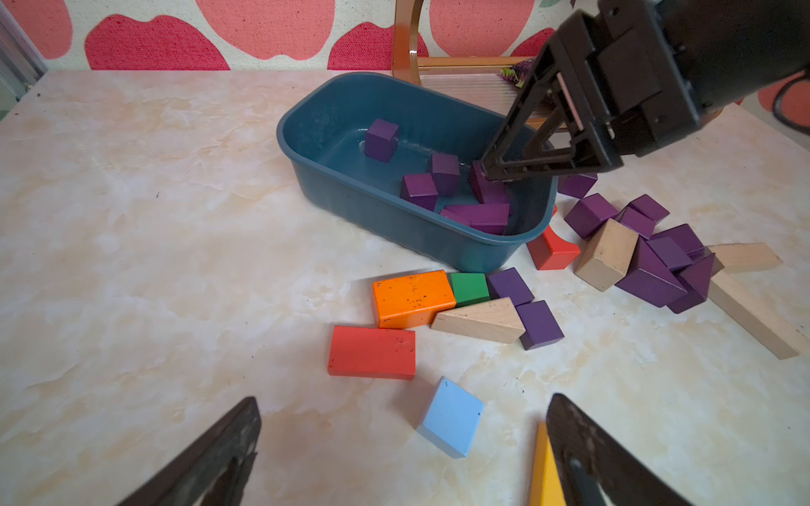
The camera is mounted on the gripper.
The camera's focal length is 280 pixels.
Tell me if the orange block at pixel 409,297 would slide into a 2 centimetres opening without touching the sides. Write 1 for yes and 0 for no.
0
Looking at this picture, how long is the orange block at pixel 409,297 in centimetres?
5.9 centimetres.
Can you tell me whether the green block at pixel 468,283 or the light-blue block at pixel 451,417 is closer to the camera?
The light-blue block.
